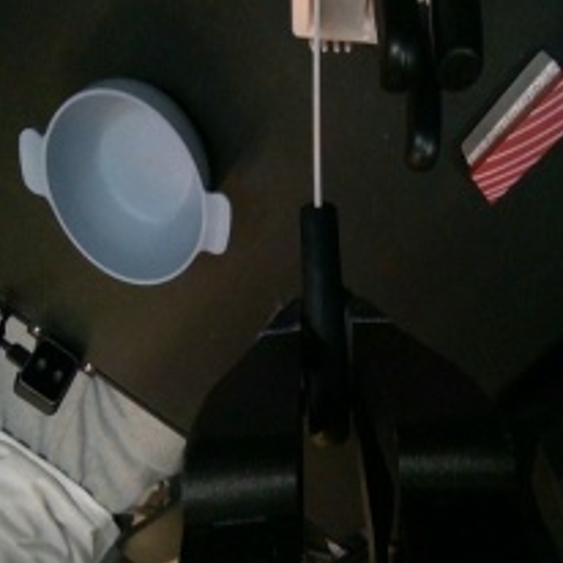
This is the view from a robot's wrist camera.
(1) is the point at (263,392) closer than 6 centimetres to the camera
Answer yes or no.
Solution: No.
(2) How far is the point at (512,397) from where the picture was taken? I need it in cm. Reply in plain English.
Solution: The distance from the camera to the point at (512,397) is 43.4 centimetres.
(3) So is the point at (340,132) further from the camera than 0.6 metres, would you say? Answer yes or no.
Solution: No.
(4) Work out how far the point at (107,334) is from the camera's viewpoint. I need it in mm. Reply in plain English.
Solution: From where the picture was taken, the point at (107,334) is about 485 millimetres away.
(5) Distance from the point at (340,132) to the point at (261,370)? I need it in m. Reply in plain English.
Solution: Going straight from the point at (261,370) to the point at (340,132) covers 0.271 metres.
